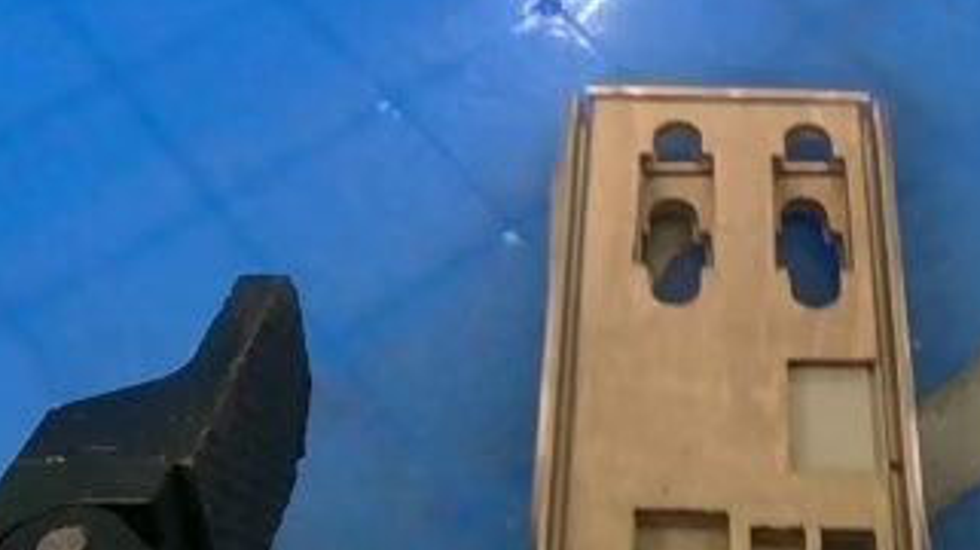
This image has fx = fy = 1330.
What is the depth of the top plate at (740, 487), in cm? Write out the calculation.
Actual size: about 4.6 cm
Edges: (535, 478), (920, 478)
Apparent size = 920 - 535 = 385 px
Depth = focal length * actual size / apparent size = 1330 * 4.6 / 385 = 15.9 cm
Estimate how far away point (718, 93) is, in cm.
19.0
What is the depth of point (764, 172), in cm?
18.3
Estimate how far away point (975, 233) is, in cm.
19.1
